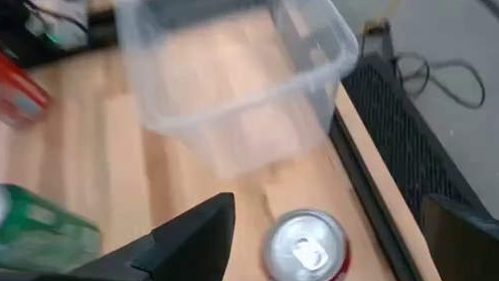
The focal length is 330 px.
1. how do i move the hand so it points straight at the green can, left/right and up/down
23.5 centimetres to the left, then 10.7 centimetres down
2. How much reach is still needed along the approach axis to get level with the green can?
About 13.0 centimetres
